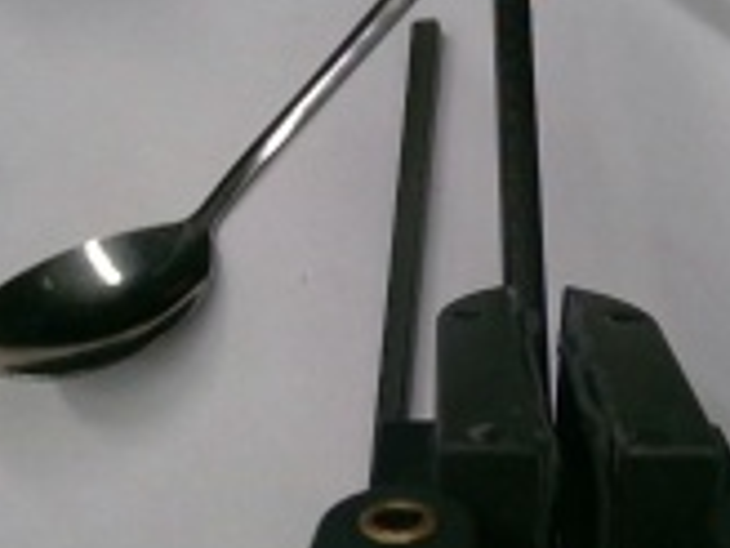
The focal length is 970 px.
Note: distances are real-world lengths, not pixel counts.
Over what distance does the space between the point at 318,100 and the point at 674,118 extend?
0.077 metres

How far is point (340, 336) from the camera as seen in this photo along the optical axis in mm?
185

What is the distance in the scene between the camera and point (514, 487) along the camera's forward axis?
0.072 meters

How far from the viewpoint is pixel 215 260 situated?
200 millimetres

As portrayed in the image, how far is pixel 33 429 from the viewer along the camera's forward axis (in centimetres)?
18.7

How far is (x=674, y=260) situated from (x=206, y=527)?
98 mm

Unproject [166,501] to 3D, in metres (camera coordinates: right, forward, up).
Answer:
(-0.035, 0.174, -0.040)

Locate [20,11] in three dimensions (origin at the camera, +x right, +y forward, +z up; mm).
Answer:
(-87, 254, 67)

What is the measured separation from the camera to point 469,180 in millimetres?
198

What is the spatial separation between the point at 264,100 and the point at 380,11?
3.5cm

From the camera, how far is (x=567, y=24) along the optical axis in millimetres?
216

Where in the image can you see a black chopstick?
(509, 46)

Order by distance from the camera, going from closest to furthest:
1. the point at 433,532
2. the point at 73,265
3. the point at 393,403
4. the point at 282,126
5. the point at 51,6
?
the point at 433,532, the point at 393,403, the point at 73,265, the point at 282,126, the point at 51,6

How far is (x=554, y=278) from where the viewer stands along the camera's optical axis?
0.599 ft

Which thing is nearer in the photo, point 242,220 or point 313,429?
point 313,429

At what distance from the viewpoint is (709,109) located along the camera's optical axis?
0.196 m

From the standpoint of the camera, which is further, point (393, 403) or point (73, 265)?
point (73, 265)

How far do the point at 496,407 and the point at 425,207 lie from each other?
122 mm
